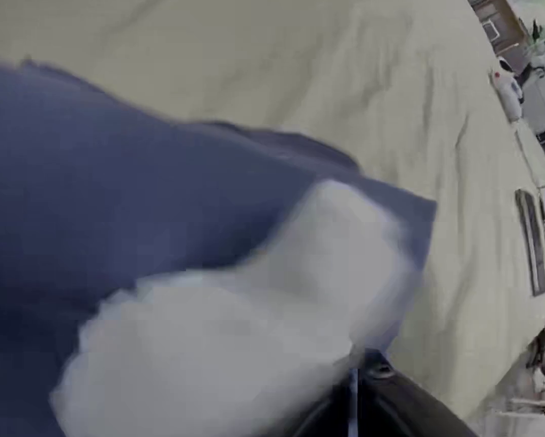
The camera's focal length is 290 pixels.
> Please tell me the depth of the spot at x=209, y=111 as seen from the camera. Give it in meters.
0.119 meters
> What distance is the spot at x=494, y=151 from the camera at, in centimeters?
29.4 centimeters
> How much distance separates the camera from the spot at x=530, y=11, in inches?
99.0 inches
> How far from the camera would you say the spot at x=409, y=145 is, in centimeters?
18.6 centimeters
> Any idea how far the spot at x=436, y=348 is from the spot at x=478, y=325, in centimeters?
6.8 centimeters
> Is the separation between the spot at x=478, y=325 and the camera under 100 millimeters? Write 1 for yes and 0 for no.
0
